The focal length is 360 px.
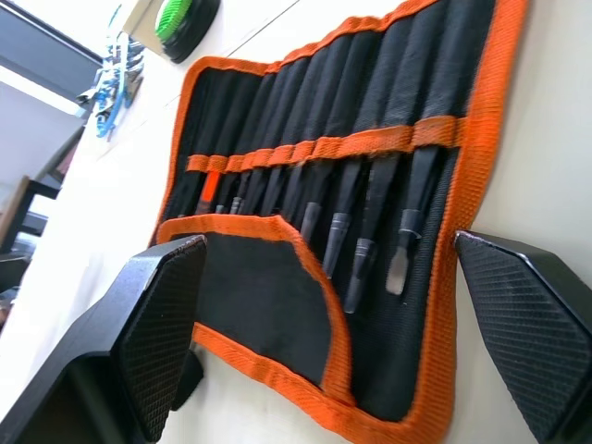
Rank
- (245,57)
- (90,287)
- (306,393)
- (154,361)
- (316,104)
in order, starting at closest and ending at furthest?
(154,361), (306,393), (316,104), (245,57), (90,287)

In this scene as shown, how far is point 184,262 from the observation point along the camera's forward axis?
0.269 ft

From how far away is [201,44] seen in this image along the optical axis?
365mm

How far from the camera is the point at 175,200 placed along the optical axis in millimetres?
226

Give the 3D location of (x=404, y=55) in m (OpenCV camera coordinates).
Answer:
(0.041, -0.064, 0.140)

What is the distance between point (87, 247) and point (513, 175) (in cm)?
42.3

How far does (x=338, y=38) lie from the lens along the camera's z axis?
0.560ft

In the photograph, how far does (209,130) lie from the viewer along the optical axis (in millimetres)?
223

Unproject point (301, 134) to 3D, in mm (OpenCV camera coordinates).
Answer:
(1, -41, 172)

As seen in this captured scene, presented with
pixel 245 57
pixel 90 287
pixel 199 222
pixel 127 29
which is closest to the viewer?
pixel 199 222

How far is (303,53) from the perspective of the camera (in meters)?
0.195

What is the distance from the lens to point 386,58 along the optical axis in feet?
0.481

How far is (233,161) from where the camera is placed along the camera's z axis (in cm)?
20.6

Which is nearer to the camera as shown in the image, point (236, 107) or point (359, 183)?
point (359, 183)

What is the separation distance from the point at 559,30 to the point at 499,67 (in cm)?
1.7

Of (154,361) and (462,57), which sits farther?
(462,57)

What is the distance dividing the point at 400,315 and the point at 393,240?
2.4cm

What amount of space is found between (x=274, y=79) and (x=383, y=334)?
0.162m

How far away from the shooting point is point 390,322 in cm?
10.8

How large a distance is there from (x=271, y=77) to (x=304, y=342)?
0.155 metres

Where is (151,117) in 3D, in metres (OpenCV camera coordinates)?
(-0.166, -0.116, 0.406)

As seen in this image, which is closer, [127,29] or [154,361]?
[154,361]

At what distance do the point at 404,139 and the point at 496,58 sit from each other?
0.036m
